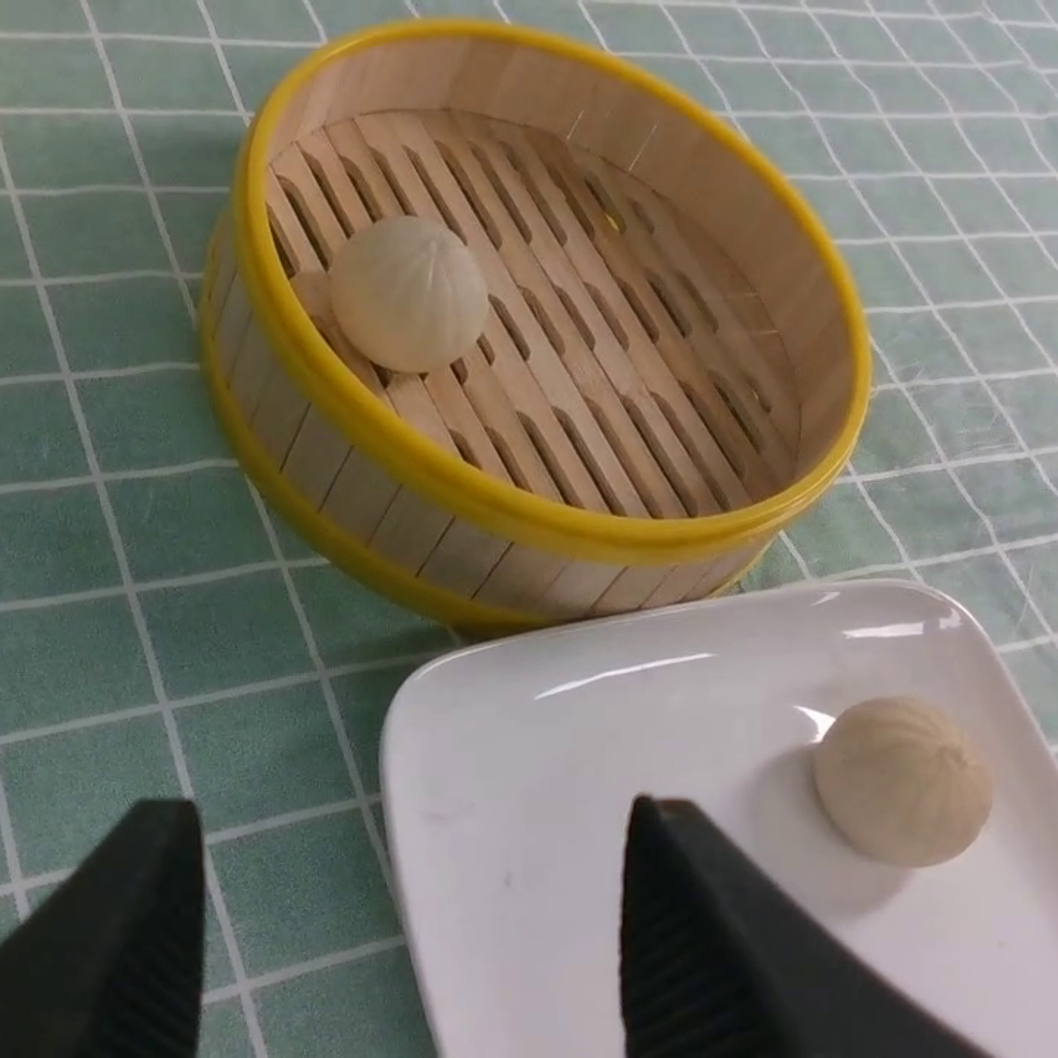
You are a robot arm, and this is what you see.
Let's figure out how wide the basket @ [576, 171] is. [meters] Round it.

About 0.20 m.

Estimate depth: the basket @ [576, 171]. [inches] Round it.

About 21 in.

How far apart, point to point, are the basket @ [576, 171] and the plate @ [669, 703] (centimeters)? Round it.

About 22 cm.

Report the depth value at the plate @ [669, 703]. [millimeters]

About 425 mm.

